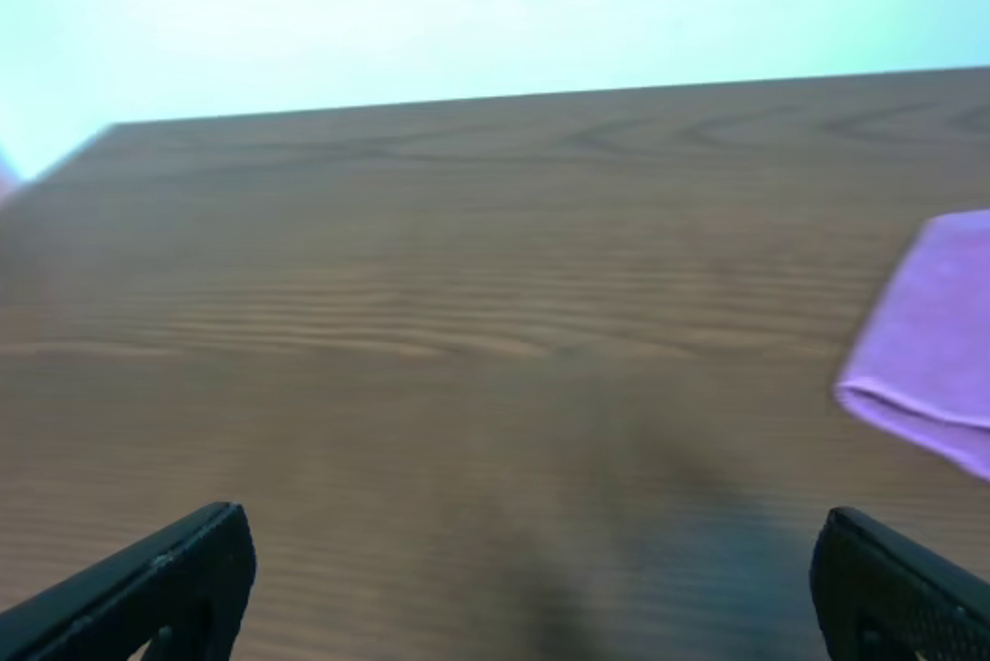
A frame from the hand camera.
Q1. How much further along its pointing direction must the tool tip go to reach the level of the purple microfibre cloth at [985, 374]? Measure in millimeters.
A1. ~173 millimeters

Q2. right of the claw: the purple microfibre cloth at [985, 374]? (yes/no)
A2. yes

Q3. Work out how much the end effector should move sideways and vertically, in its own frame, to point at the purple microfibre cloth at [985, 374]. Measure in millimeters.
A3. right 214 millimeters and down 74 millimeters

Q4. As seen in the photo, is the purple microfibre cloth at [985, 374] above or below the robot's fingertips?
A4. above

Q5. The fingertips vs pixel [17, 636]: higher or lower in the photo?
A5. higher

